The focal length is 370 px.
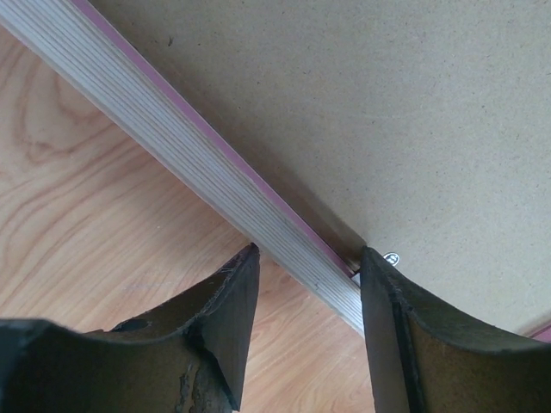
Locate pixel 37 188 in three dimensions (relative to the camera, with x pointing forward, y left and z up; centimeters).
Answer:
(13.2, 7.9, 0.6)

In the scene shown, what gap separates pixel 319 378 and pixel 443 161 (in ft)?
0.460

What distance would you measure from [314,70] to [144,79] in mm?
50

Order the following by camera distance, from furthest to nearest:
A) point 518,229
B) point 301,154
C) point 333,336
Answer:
point 333,336, point 518,229, point 301,154

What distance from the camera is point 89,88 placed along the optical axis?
0.109 meters

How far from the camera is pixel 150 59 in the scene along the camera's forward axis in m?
0.111

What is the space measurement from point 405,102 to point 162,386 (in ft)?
0.366

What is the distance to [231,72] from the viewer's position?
0.116 metres

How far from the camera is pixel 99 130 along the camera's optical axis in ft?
0.403

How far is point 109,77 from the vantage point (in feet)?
0.350

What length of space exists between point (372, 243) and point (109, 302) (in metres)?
0.114

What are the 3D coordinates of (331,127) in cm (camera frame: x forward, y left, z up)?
(12.8, -1.9, 2.7)

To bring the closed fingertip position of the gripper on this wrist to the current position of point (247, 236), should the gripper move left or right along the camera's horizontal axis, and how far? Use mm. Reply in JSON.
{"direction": "left", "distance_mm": 24}

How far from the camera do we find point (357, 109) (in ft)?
0.411

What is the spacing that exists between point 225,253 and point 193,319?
77 millimetres

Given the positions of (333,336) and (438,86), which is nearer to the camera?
(438,86)

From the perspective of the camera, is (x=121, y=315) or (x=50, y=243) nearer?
(x=50, y=243)

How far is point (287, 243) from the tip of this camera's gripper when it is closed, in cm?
1.2

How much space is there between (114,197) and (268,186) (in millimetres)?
54

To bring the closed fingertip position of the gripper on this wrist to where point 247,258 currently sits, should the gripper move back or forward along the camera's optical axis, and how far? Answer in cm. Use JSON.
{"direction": "back", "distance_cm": 2.4}

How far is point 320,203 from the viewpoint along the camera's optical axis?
0.477ft

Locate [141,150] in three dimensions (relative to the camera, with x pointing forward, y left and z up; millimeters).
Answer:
(128, 44, 19)

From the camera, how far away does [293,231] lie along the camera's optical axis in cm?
14.1

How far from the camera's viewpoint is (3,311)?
15.8 cm

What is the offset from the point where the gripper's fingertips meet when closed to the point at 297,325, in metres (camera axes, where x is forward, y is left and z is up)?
(0.034, 0.003, -0.040)

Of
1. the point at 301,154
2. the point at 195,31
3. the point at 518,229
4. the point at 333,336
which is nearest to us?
the point at 195,31

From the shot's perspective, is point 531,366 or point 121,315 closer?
point 531,366
